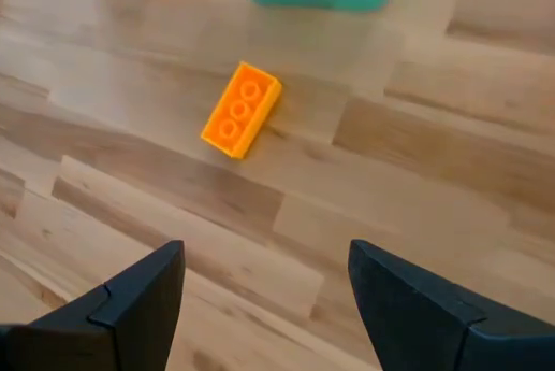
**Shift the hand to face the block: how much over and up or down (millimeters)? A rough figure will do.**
9 mm to the left / 23 mm up

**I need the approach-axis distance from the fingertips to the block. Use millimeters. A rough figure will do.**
~171 mm

